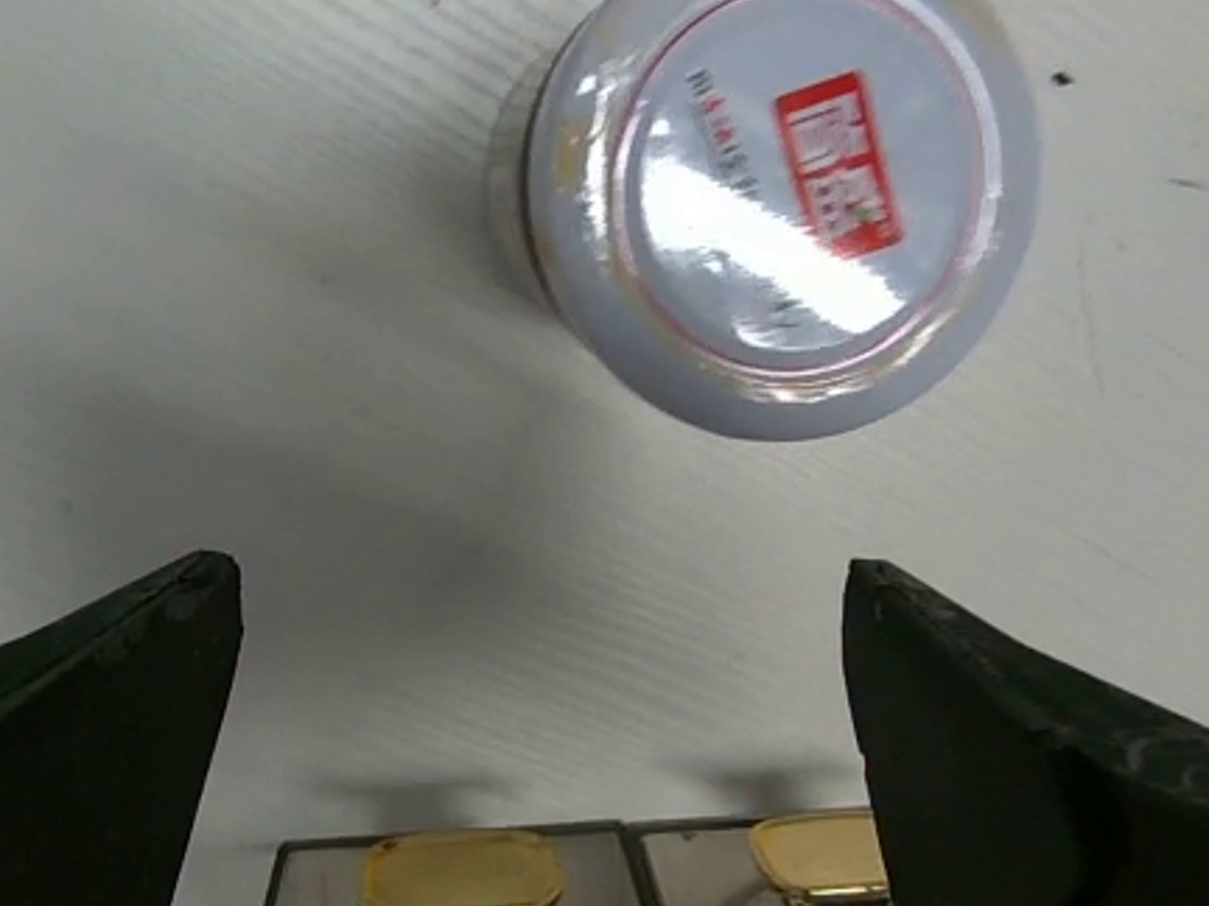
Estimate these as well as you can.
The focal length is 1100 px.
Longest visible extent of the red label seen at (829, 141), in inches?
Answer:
0.8 inches.
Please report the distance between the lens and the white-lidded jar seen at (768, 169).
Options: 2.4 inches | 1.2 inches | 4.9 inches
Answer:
4.9 inches
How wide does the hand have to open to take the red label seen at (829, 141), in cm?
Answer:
1.1 centimetres.
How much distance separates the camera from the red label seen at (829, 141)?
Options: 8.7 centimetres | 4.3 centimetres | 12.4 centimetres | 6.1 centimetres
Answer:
12.4 centimetres
